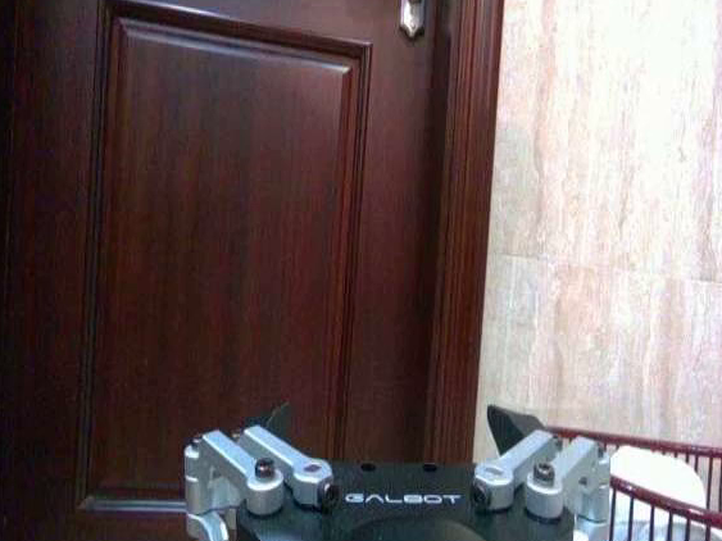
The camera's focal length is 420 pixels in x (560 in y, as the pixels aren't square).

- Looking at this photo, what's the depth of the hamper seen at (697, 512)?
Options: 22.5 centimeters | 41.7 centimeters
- 41.7 centimeters
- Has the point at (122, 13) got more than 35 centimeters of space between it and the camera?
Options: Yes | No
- Yes
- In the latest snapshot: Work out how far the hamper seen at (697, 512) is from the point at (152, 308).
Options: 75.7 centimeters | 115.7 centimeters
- 75.7 centimeters
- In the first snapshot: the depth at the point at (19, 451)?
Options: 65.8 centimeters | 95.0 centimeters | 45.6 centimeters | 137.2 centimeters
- 65.8 centimeters
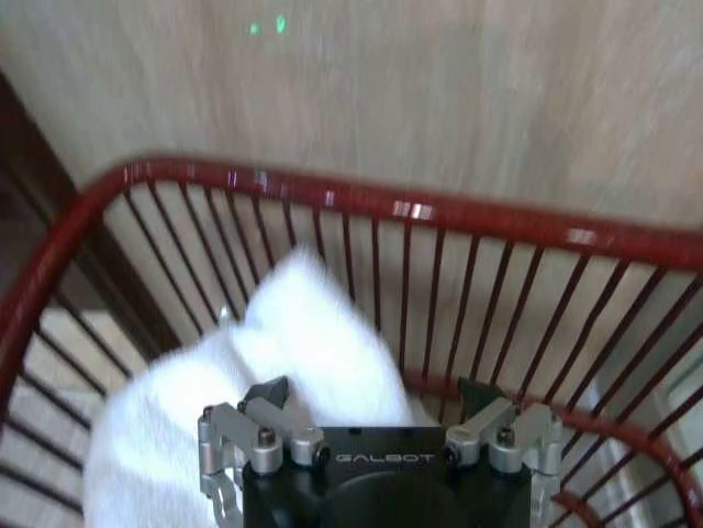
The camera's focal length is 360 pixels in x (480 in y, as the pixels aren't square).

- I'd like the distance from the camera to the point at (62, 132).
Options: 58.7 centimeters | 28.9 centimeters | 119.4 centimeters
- 28.9 centimeters
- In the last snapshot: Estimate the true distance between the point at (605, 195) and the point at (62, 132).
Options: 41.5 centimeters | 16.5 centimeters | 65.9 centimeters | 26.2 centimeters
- 41.5 centimeters
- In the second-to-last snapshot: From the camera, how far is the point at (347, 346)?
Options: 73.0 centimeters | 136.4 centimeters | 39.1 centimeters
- 73.0 centimeters
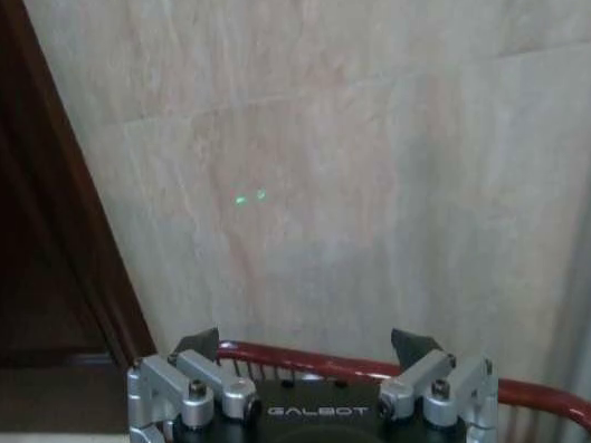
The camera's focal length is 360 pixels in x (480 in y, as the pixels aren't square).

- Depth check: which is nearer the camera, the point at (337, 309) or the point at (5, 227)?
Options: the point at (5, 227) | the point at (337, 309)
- the point at (337, 309)
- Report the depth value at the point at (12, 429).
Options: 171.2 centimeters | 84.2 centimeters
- 84.2 centimeters
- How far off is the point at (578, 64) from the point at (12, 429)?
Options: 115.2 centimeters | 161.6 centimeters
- 115.2 centimeters
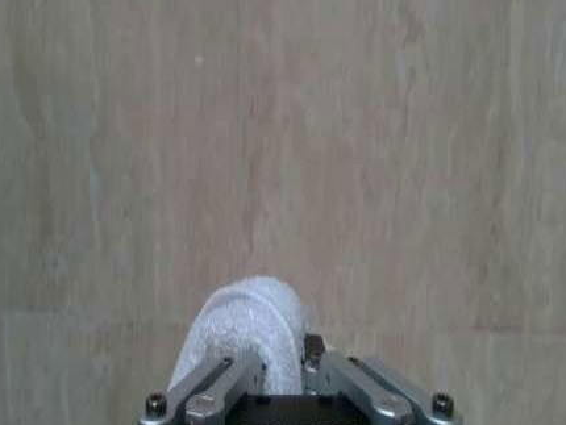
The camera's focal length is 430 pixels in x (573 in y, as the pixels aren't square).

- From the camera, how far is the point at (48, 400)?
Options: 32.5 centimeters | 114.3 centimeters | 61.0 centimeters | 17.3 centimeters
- 32.5 centimeters
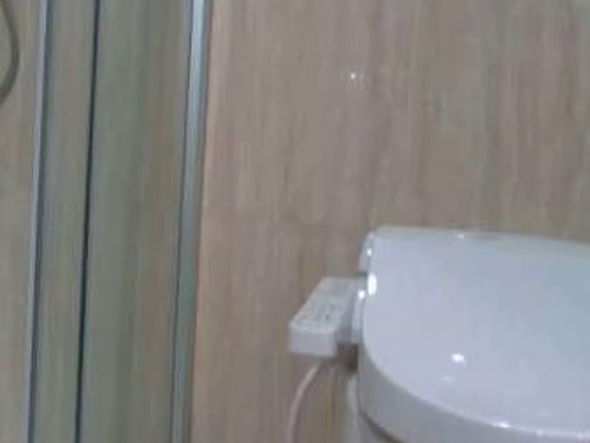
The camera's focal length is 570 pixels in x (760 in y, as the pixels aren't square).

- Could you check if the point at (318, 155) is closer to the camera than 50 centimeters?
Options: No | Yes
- No
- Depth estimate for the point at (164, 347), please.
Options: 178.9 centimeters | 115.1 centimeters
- 115.1 centimeters
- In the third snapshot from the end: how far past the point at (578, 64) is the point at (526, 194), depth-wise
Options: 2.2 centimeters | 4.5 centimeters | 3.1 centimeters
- 4.5 centimeters
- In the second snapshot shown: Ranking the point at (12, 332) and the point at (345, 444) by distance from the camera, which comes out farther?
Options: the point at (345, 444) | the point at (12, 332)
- the point at (12, 332)
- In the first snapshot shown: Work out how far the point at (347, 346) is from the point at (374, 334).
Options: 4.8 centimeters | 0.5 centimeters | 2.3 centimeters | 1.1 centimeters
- 4.8 centimeters
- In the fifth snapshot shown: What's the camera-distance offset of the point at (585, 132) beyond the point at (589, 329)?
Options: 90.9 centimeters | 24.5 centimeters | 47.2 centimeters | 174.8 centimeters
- 47.2 centimeters
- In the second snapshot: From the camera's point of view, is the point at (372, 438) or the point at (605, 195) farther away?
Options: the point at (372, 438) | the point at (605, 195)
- the point at (605, 195)
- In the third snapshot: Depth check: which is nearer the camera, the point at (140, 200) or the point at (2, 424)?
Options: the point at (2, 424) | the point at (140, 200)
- the point at (140, 200)
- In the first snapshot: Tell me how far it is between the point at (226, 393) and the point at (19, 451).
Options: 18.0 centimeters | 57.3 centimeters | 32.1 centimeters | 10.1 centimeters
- 32.1 centimeters
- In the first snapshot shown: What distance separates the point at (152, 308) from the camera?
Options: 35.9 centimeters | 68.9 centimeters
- 68.9 centimeters
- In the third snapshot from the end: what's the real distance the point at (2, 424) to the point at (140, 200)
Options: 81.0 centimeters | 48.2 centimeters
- 81.0 centimeters
